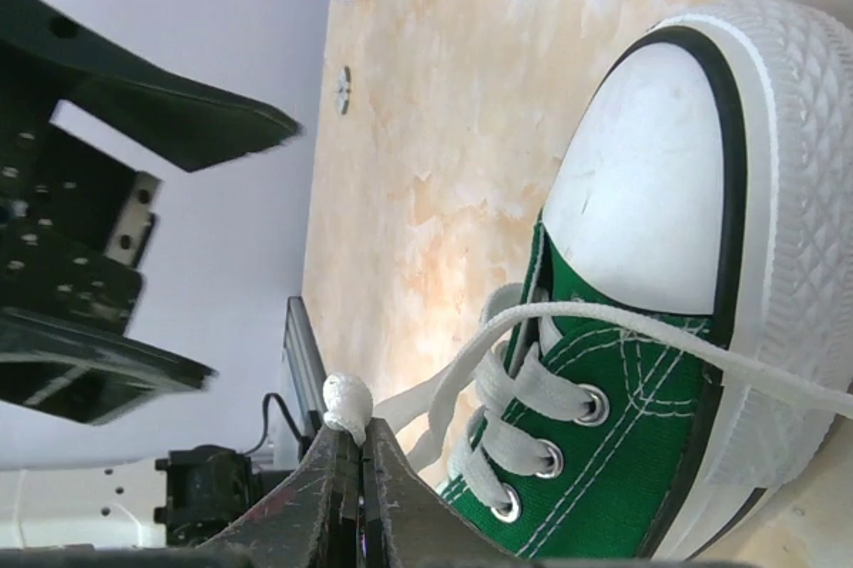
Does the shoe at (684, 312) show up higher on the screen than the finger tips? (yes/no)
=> Yes
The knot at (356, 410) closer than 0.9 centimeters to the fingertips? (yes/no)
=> No
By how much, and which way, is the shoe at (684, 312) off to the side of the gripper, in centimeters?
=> Right 6.3 centimeters
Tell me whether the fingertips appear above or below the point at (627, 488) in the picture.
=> Above
